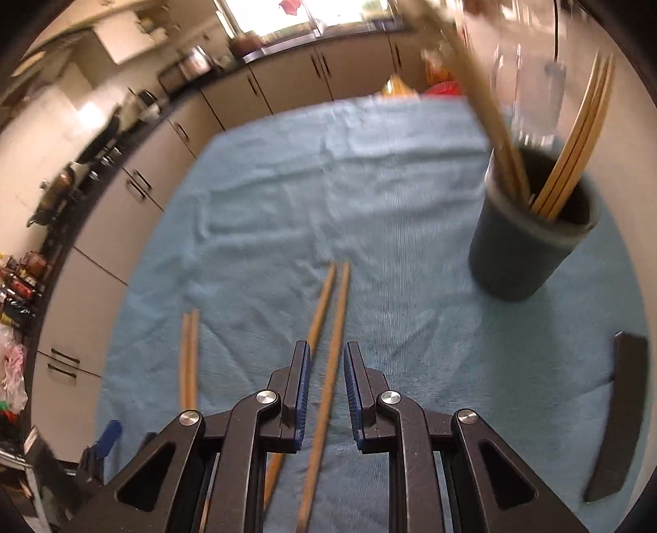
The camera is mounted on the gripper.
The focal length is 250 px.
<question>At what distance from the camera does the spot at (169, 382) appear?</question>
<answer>Approximately 21.4 centimeters.</answer>
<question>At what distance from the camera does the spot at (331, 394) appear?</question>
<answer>Approximately 17.5 centimeters.</answer>
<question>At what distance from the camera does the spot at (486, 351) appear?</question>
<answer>Approximately 15.8 centimeters.</answer>
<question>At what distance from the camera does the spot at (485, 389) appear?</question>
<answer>Approximately 14.6 centimeters.</answer>
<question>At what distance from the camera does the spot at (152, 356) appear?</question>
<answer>Approximately 23.5 centimeters.</answer>
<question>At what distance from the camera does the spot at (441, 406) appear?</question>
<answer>Approximately 15.1 centimeters.</answer>
